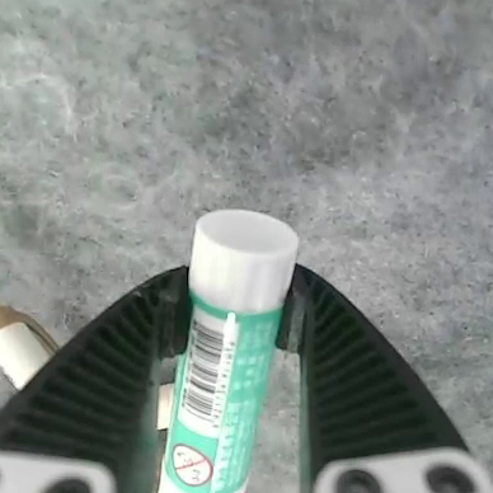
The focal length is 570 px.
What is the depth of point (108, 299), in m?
0.164
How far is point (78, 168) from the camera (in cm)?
15.2
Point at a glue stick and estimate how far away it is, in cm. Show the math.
Location: (244, 249)
Edges: (186, 350), (271, 364)
Span in pixels = √((271 − 186)² + (364 − 350)²) = 86 px
Actual span ≈ 1.8 cm
Depth = focal length × actual span / span in pixels = 570 × 1.8 / 86 = 11.9 cm
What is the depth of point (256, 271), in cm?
11.3
